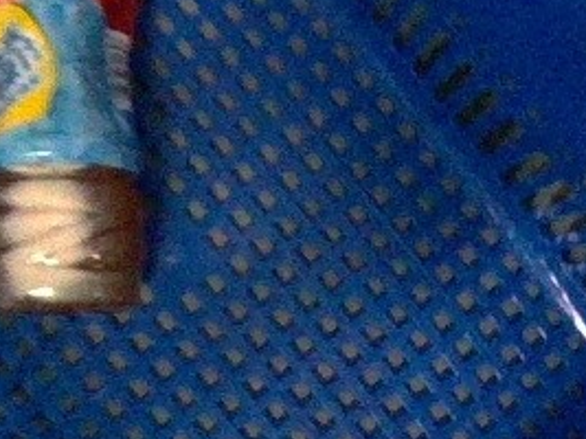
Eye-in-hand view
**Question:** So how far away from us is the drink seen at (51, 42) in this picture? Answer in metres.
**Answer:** 0.327 m

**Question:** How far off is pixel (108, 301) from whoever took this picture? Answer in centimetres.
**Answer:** 32.2 cm

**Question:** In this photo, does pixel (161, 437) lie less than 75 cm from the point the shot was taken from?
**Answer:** yes

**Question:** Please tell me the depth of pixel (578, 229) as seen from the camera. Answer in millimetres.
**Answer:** 355 mm

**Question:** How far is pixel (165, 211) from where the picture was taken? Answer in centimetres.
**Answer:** 37.7 cm

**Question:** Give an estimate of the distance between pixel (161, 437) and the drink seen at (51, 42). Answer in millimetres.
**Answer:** 165 mm

